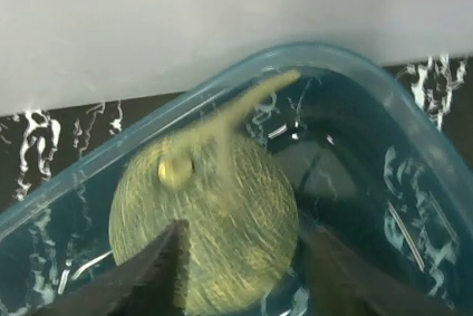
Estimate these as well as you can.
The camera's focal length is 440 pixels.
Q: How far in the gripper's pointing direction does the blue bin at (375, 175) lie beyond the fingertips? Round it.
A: The approach-axis offset between the TCP and the blue bin at (375, 175) is 14 cm.
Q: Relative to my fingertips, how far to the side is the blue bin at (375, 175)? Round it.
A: In the left-right direction, the blue bin at (375, 175) is displaced from the claw by 10 cm to the right.
